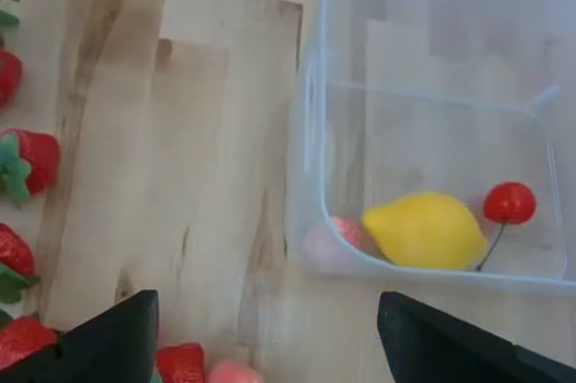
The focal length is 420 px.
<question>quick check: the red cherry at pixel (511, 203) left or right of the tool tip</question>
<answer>Confirmed: right.</answer>
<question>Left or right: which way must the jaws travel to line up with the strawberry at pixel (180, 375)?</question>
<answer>left</answer>
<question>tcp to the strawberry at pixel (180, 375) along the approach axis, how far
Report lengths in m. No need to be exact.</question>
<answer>Estimated 0.06 m.</answer>
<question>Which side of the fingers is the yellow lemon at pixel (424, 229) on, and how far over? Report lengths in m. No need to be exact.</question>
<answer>I'd say 0.08 m right.</answer>
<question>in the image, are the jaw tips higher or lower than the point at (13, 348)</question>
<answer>In the image, the jaw tips appear higher than the point at (13, 348).</answer>
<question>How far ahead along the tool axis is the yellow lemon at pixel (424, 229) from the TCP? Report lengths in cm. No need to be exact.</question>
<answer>That'd be 10 cm.</answer>
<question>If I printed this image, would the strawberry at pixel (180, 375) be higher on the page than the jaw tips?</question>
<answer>No.</answer>
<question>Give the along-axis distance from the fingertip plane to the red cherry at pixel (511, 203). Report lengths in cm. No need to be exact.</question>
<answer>Roughly 13 cm ahead of the tips.</answer>
